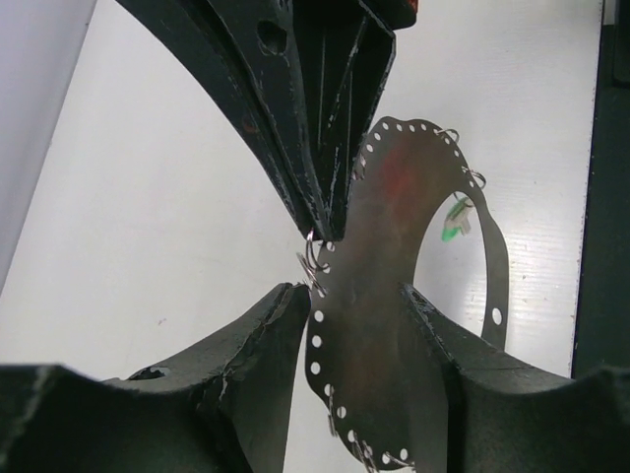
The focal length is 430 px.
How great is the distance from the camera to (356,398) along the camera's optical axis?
6.36 inches

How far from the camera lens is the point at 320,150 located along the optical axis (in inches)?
5.93

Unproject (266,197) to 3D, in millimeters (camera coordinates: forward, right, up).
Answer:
(475, -52, 42)

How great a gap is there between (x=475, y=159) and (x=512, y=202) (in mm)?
53

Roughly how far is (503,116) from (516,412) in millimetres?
390

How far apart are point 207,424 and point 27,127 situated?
741mm

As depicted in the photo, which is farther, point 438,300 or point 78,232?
point 78,232

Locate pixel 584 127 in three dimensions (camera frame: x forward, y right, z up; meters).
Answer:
(0.346, 0.230, 0.093)

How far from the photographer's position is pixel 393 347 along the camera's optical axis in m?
0.179

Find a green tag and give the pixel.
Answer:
[456,220]

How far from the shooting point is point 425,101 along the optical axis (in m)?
0.417

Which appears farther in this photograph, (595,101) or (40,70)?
(40,70)

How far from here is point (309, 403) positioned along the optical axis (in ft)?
1.301

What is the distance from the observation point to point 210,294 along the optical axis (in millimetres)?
476

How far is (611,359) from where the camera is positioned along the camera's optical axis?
0.989ft

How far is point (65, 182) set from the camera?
0.636m

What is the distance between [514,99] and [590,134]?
73 mm
